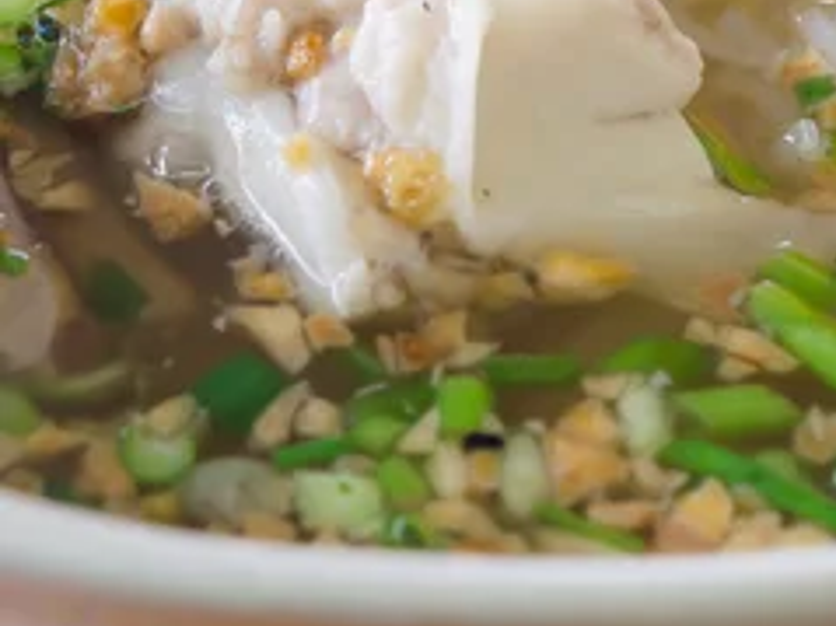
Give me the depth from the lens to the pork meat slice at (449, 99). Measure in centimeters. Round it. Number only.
30
